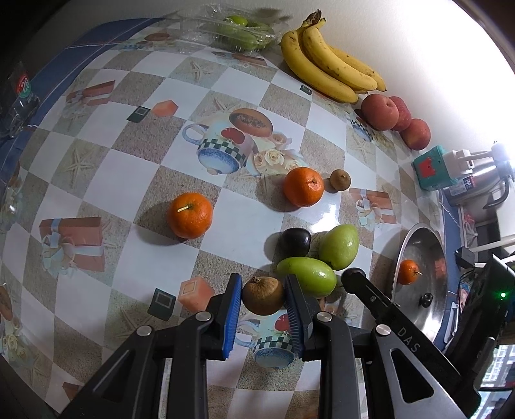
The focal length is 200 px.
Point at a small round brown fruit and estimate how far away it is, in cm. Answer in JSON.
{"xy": [263, 293], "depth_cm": 10.7}
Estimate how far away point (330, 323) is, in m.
0.07
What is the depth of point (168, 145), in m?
0.17
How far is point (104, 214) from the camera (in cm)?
14.0
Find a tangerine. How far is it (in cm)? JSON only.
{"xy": [190, 213], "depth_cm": 13.9}
